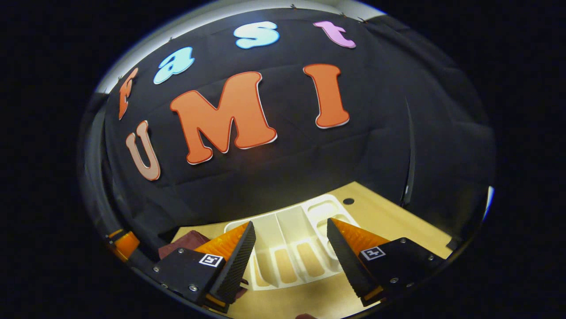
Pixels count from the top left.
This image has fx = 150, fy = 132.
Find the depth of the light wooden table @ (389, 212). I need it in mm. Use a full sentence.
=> The light wooden table @ (389, 212) is at a depth of 433 millimeters.
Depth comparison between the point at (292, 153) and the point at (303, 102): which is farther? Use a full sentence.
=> Of the point at (292, 153) and the point at (303, 102), the more remote from the camera is the point at (292, 153).
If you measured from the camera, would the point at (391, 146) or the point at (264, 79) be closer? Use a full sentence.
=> The nearer to the camera, of the point at (391, 146) and the point at (264, 79), is the point at (264, 79).
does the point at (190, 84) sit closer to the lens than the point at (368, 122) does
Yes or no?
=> yes
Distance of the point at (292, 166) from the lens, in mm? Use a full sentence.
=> The depth of the point at (292, 166) is 581 millimeters.
